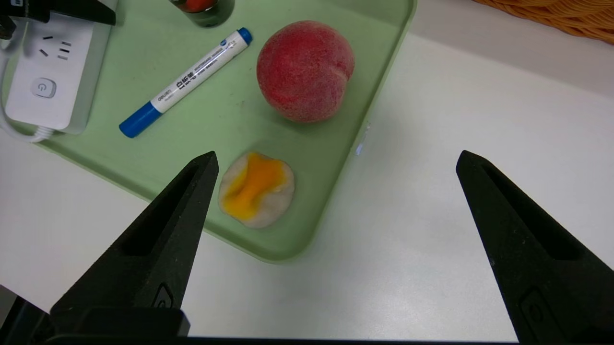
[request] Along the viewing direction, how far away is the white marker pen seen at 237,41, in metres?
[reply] 0.270 m
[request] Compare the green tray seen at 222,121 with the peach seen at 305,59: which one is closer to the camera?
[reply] the peach
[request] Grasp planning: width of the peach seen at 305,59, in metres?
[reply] 0.064 m
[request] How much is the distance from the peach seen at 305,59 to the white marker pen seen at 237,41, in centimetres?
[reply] 10.3 cm
